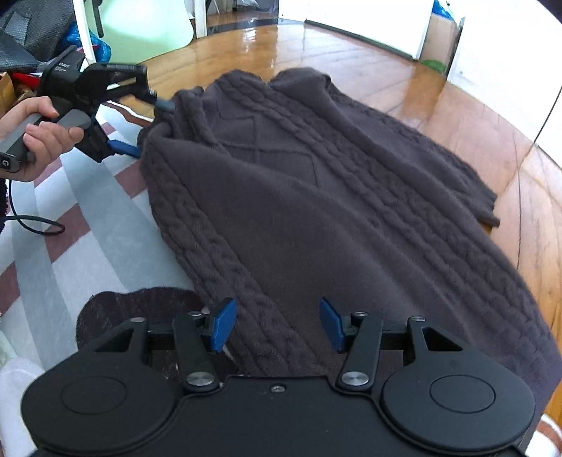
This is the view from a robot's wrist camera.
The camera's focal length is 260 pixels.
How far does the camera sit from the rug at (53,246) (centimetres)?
23.7 cm
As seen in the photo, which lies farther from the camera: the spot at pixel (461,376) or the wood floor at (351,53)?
the wood floor at (351,53)
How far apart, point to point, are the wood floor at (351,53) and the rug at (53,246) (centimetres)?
102.7 cm
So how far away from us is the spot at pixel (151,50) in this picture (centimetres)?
66.2 cm
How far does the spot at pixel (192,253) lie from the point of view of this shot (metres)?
0.220 m
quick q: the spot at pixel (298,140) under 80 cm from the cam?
yes
